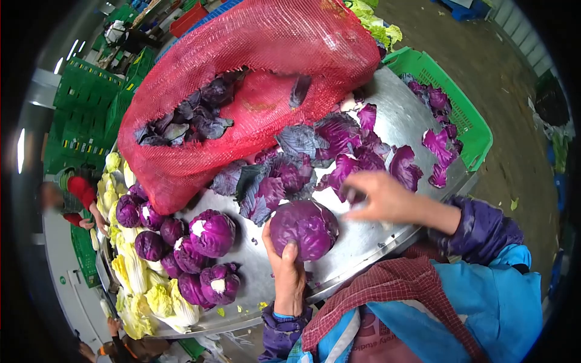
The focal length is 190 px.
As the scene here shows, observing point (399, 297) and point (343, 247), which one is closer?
point (399, 297)

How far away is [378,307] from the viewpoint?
0.181 m

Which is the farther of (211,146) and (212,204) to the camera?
(212,204)

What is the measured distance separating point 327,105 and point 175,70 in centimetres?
37.9

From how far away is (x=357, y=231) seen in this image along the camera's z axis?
399mm

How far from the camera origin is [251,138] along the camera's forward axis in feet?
1.344

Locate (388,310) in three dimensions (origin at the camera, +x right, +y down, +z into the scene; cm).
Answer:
(11.2, 15.2, 16.8)

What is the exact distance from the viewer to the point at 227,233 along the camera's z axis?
0.411 m

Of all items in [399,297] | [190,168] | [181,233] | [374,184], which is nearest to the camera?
[399,297]

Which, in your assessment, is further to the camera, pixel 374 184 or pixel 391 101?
pixel 391 101

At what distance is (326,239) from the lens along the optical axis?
0.277 meters

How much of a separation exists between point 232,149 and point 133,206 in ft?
1.382

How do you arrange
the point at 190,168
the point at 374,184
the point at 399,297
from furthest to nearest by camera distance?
the point at 190,168
the point at 374,184
the point at 399,297

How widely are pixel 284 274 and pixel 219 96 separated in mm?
475

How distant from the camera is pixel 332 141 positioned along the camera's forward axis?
0.414 meters

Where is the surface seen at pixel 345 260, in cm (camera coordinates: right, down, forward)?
(11.5, 17.6, 40.3)

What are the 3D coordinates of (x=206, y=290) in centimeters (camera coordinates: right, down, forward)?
(-22.6, 26.7, 37.9)

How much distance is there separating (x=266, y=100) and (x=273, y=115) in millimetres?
54

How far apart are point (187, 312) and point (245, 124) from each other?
24.71 inches

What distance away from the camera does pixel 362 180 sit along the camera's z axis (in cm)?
26.4

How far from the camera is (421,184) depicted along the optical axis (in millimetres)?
371

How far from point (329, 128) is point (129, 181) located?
78.9cm

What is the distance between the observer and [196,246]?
38.3cm
